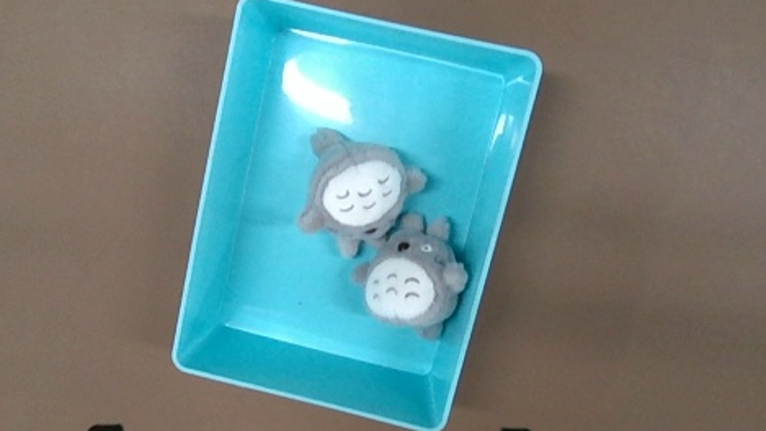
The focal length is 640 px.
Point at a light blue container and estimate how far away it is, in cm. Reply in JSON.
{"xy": [252, 139], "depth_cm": 60.1}
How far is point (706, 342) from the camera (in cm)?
60.5
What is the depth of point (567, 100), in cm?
57.9
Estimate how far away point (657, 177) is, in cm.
58.4
